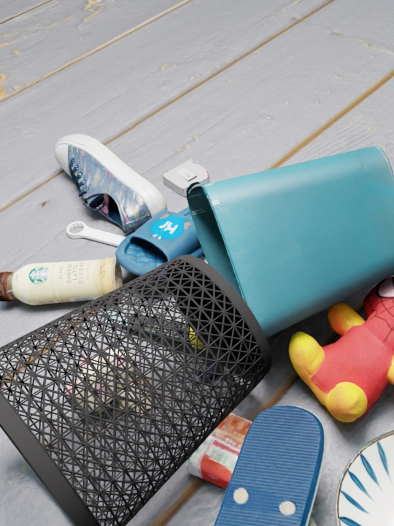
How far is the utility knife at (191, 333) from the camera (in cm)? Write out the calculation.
Edges: (106, 311), (204, 344)
Real size across the line of sight ≈ 13.3 cm
Size in pixels = √((204 - 106)² + (344 - 311)²) = 103 px
Focal length ≈ 670 px
Depth = focal length · real size / size in pixels = 670 · 13.3 / 103 = 86.5 cm
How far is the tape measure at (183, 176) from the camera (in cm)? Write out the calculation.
Edges: (169, 188), (203, 166)
Real size across the line of sight ≈ 6.5 cm
Size in pixels = √((203 - 169)² + (188 - 166)²) = 40 px
Depth = focal length · real size / size in pixels = 670 · 6.5 / 40 = 108.9 cm
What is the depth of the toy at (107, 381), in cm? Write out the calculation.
Edges: (64, 384), (150, 385)
Real size across the line of sight ≈ 10.3 cm
Size in pixels = √((150 - 64)² + (385 - 384)²) = 86 px
Depth = focal length · real size / size in pixels = 670 · 10.3 / 86 = 80.2 cm
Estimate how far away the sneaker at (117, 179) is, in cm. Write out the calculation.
Edges: (56, 143), (149, 219)
Real size across the line of sight ≈ 18.4 cm
Size in pixels = √((149 - 56)² + (219 - 143)²) = 120 px
Depth = focal length · real size / size in pixels = 670 · 18.4 / 120 = 102.7 cm
